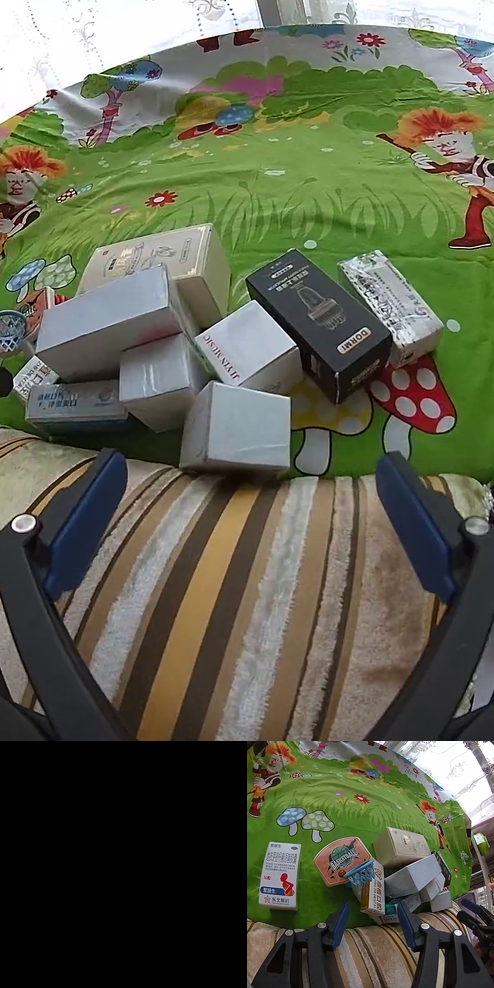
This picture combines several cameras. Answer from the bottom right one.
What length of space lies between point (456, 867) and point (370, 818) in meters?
0.388

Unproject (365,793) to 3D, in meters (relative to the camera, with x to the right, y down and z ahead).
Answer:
(-0.015, -0.192, 0.277)

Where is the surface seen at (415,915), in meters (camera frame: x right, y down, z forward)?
(0.037, 0.042, 0.085)

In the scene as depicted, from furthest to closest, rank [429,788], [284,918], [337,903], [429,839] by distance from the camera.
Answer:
[429,788] → [429,839] → [337,903] → [284,918]

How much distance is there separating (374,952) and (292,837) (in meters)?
0.183

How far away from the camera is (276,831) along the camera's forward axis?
12.8 centimetres

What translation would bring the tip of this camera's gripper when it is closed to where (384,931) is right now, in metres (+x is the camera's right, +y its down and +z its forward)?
(0.015, 0.041, 0.002)

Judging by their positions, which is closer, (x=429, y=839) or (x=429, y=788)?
(x=429, y=839)

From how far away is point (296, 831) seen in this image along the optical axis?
0.149m

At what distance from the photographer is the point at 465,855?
1.378 ft

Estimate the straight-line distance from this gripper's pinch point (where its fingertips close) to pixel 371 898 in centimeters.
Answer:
0.6

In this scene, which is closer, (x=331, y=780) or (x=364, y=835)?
(x=364, y=835)

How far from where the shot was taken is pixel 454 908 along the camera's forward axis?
21.1 centimetres

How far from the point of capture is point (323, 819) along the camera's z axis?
0.184 metres

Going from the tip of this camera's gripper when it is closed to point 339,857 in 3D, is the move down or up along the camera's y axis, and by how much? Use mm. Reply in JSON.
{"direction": "up", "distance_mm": 52}

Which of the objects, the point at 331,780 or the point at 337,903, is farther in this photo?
the point at 331,780

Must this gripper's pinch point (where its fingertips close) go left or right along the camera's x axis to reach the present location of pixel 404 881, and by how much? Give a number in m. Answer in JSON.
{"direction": "right", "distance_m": 0.041}

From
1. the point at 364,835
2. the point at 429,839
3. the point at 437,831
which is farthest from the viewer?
the point at 437,831

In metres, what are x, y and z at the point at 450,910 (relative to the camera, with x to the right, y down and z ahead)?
(0.178, 0.098, 0.202)

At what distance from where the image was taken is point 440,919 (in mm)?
168

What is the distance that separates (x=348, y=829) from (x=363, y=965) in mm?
200

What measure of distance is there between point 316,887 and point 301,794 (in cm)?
19.9

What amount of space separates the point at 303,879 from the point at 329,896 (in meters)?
0.042

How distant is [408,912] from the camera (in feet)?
0.294

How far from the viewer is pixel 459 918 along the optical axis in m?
0.138

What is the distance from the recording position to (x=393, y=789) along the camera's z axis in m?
0.376

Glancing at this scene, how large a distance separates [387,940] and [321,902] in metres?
0.092
